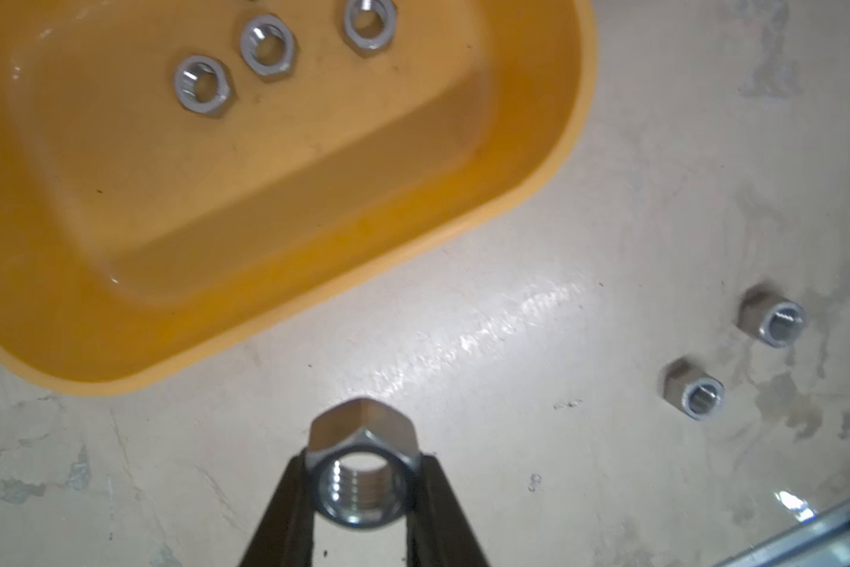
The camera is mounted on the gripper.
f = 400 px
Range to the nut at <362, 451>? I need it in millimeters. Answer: 82 millimeters
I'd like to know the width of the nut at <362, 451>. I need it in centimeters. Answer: 2.4 centimeters
